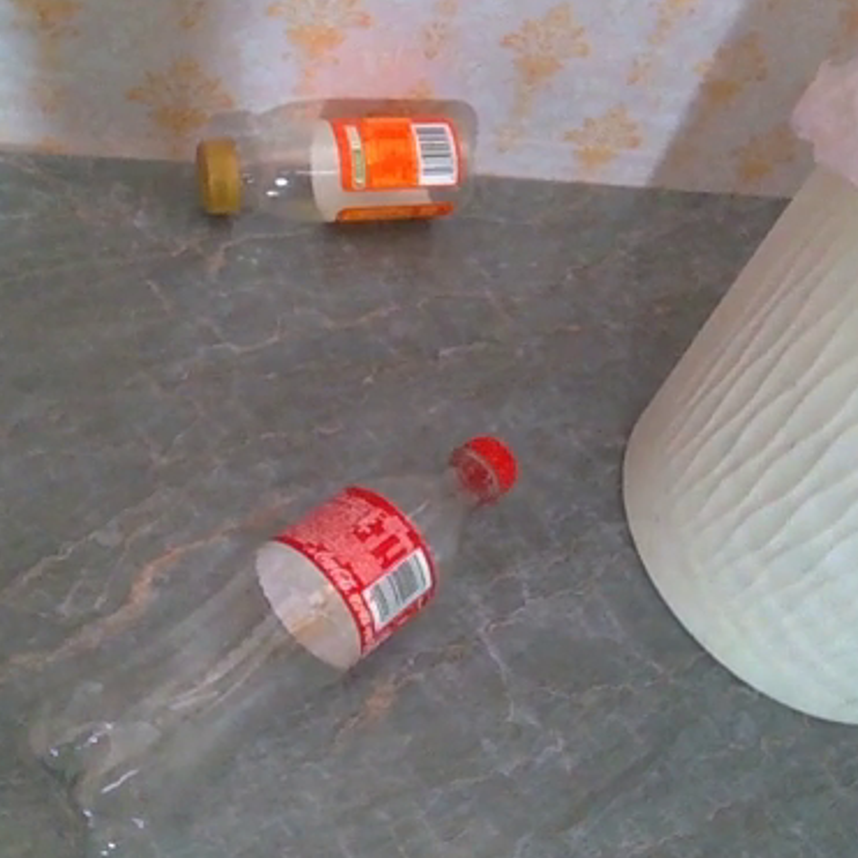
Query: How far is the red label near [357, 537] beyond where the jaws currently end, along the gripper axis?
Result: Looks like 0.243 m.
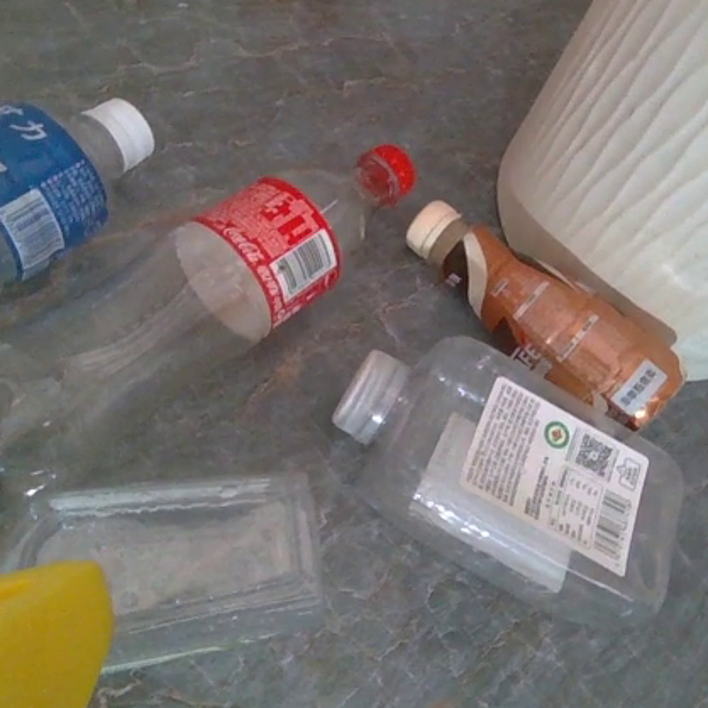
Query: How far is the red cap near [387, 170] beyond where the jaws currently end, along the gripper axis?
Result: Looks like 0.285 m.
